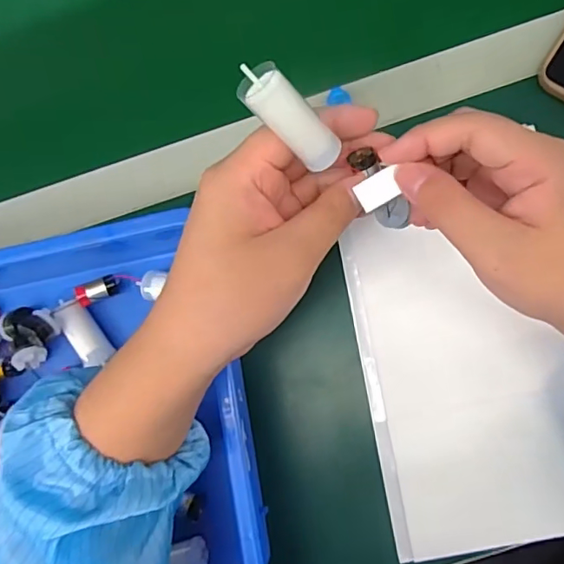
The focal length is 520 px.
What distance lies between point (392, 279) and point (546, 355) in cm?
11.3

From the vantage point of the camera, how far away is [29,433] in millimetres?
248

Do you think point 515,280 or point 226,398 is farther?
point 226,398

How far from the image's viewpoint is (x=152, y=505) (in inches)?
9.84

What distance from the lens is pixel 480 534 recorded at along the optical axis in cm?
33.9

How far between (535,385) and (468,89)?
21.5 centimetres

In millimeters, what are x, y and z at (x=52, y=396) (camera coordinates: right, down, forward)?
(-109, 54, 274)

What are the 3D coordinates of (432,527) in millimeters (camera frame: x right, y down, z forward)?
(100, 160, 343)

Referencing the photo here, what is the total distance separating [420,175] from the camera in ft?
0.779

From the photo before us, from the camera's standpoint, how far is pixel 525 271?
22.2 centimetres

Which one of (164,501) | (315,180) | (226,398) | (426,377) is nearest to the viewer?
(164,501)

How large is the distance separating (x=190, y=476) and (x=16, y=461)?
0.075 m

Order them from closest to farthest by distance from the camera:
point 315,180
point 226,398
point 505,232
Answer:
point 505,232
point 315,180
point 226,398

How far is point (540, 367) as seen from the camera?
13.02 inches

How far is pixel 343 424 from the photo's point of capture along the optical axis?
0.359 metres

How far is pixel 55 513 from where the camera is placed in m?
0.235

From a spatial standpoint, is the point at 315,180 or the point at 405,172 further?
the point at 315,180

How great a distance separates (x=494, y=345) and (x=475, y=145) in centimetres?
16.8

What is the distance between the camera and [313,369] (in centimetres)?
36.5

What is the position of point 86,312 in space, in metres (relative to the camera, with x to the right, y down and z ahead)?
(-0.135, 0.020, 0.388)

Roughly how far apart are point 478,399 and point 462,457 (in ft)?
0.130

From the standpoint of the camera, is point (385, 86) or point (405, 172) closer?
point (405, 172)
